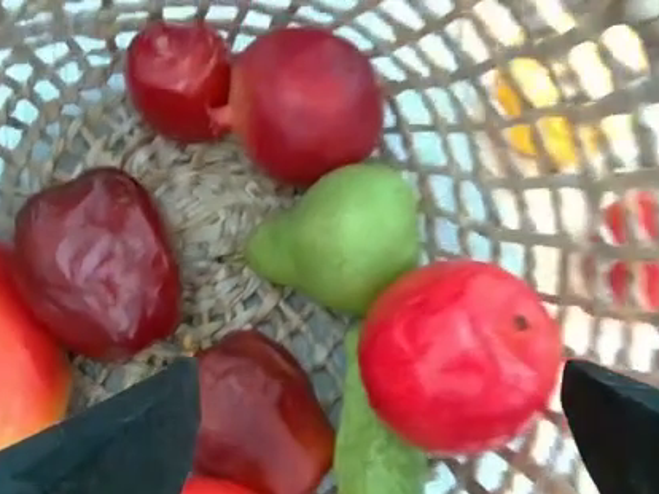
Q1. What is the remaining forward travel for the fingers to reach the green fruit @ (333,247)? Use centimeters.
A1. 13.1cm.

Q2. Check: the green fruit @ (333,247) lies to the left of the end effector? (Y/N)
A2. Y.

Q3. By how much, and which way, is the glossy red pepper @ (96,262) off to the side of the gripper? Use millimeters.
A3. 120mm to the left.

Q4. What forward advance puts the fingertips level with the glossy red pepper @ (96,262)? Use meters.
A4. 0.121m.

